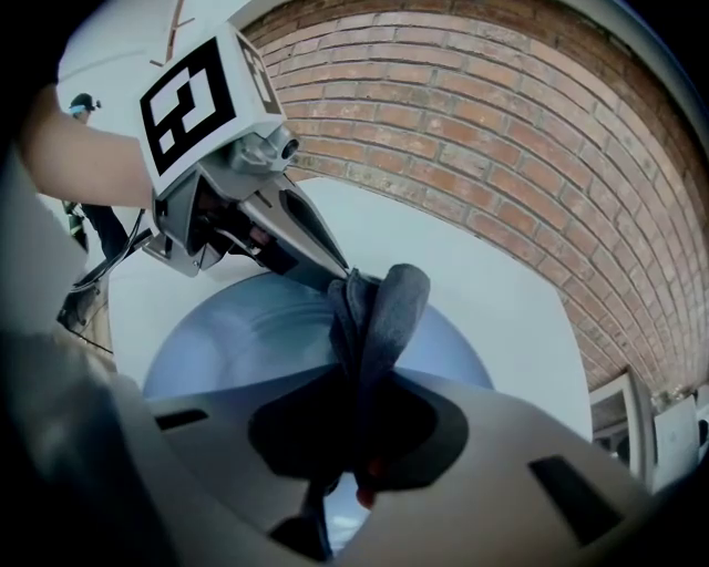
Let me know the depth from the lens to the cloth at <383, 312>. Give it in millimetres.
102
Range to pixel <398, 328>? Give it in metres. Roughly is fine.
0.10
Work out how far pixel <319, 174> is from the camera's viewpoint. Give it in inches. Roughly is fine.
20
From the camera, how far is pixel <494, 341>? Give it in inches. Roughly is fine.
7
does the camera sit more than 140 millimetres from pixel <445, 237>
yes
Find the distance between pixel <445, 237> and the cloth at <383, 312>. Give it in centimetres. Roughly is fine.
32
